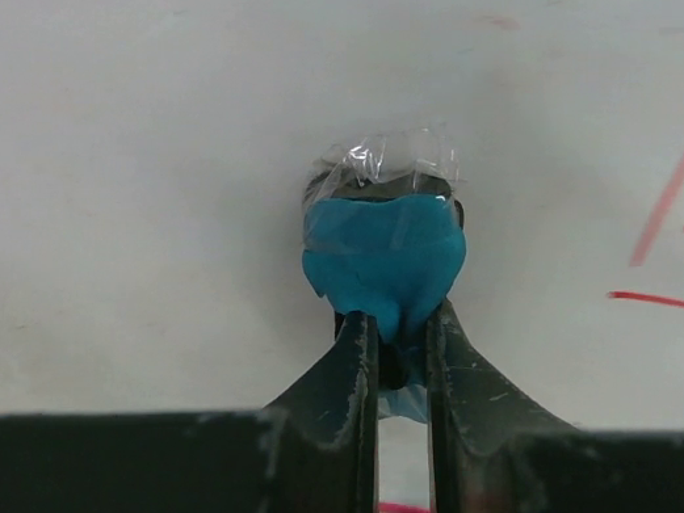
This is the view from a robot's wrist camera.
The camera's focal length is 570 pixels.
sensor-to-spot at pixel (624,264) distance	143 millimetres
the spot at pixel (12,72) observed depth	135 millimetres
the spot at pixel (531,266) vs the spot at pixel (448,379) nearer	the spot at pixel (448,379)
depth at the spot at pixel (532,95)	120 millimetres
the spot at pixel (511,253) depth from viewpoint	146 millimetres
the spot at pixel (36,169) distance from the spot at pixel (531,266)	129 millimetres
